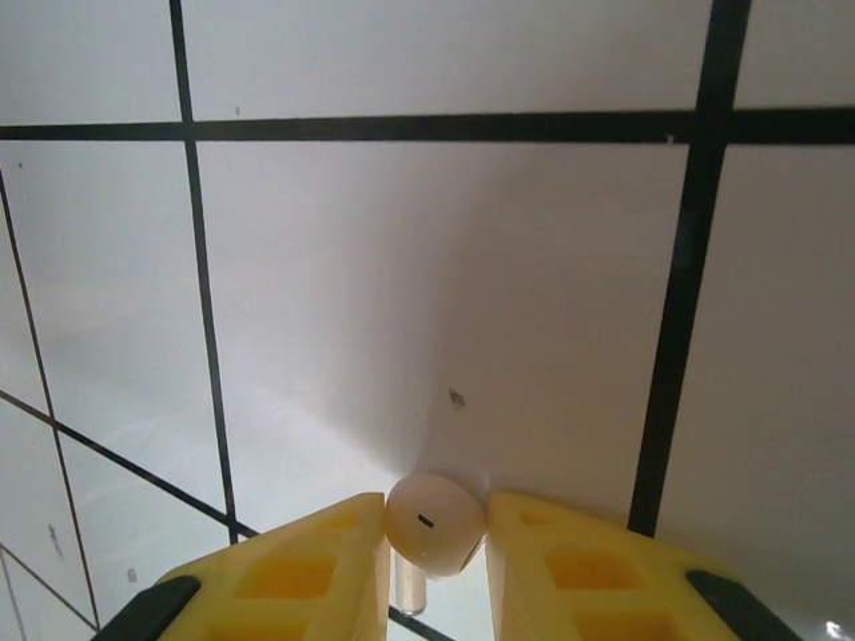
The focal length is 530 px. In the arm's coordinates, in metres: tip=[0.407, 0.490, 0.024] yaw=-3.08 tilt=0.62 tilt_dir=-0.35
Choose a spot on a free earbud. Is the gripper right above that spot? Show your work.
Free earbud: pixel (432, 518)
Going straight down, the gripper lands at: (438, 520)
Gap right in the image ≈ 0.000 m
Gap up in the image ≈ 0.002 m
Image right, in the arm's axes = (cos(yaw), sin(yaw)) = (cos(-3.08), sin(-3.08)) = (-0.998, -0.062)
Image up, in the arm's axes = (-sin(yaw), cos(yaw)) = (0.062, -0.998)
Move = gap right × image right + gap up × image up = 0.000 × (-0.998, -0.062) + 0.002 × (0.062, -0.998) = (0.000, -0.002) m
Target = tip + move = (0.407, 0.490) + (0.000, -0.002) = (0.407, 0.488) m
Length of the move = √(0.000² + (-0.002)²) = 0.002 m
Lined up (within 0.02 m)? 0.002 < 0.02, so yes
